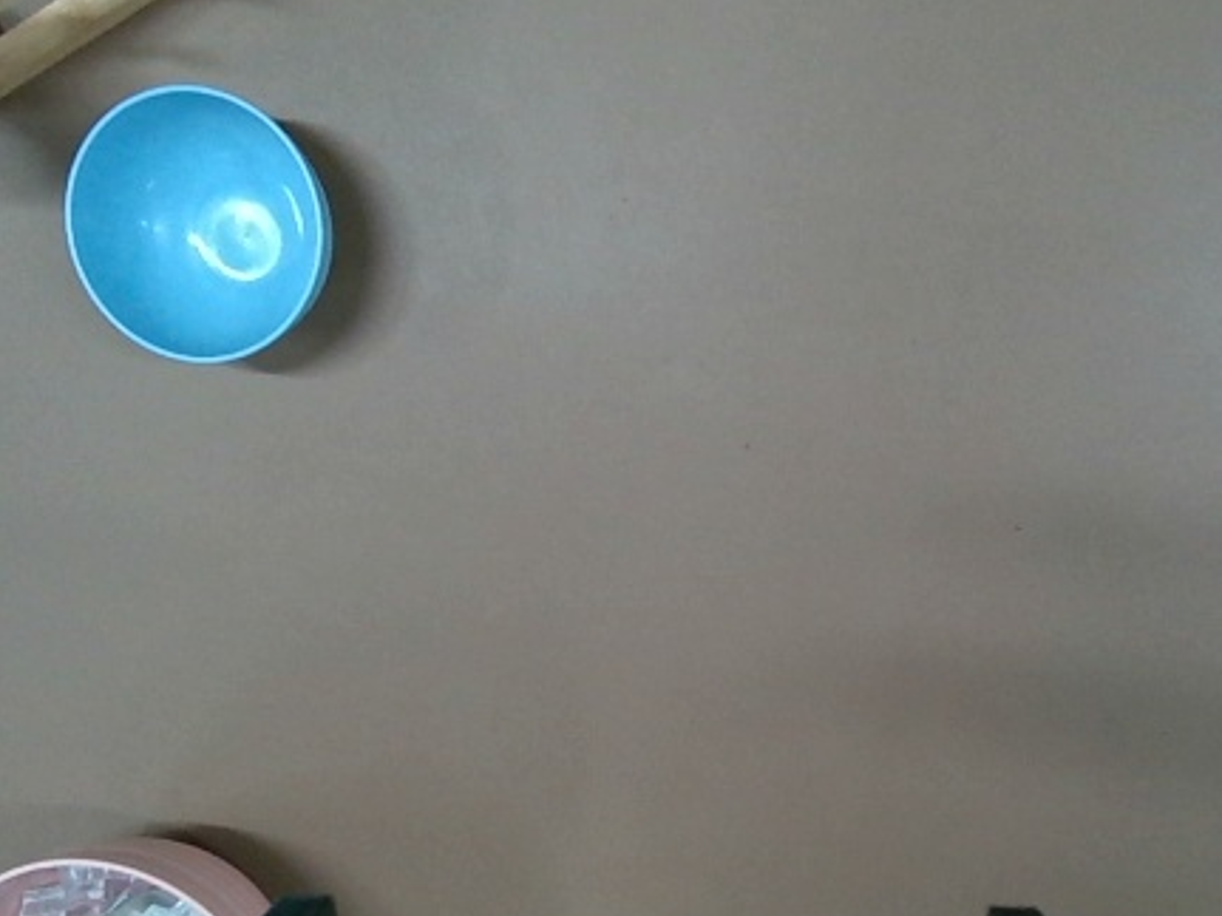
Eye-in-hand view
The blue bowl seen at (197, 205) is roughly 131 mm across.
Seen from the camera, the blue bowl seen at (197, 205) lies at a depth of 583 mm.
